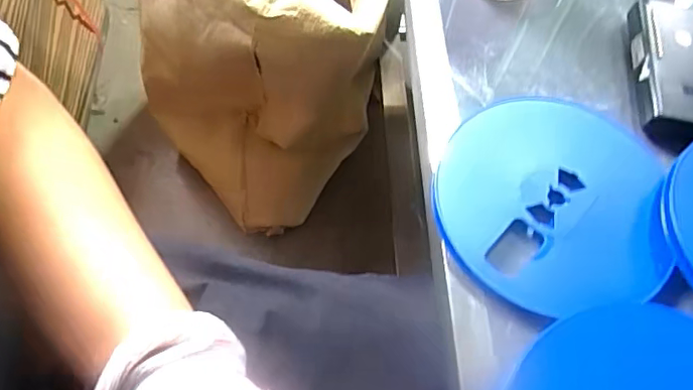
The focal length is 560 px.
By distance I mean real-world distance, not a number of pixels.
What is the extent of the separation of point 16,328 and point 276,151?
0.565 m

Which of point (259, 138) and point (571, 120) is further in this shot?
point (259, 138)

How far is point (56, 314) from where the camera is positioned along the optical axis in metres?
0.246

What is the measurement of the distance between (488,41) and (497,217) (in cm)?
17.1

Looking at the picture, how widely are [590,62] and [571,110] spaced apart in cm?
6.9

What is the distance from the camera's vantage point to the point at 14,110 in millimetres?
277

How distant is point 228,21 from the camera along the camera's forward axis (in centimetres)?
56.5

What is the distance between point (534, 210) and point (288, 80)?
0.308 metres

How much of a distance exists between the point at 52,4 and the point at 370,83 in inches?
20.60

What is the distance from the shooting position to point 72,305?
9.65 inches

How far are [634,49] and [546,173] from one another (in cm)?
15.4

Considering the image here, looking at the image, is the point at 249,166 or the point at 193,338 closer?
the point at 193,338

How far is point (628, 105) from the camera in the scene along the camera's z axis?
464 mm

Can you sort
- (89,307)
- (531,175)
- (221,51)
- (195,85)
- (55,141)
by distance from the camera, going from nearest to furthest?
(89,307) < (55,141) < (531,175) < (221,51) < (195,85)

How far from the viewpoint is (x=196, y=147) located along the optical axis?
33.69 inches

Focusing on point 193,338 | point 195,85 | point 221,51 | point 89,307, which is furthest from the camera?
point 195,85

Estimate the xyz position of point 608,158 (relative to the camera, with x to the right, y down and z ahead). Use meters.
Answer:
(0.199, -0.028, 0.428)

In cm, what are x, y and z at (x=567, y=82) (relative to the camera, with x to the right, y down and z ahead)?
(18.4, -9.4, 46.8)

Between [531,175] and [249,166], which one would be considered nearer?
[531,175]

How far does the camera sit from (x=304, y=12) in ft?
1.681

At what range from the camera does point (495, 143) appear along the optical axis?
427 millimetres

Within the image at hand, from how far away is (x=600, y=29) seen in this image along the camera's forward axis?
497mm

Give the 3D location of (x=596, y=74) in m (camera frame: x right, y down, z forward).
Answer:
(0.212, -0.103, 0.475)
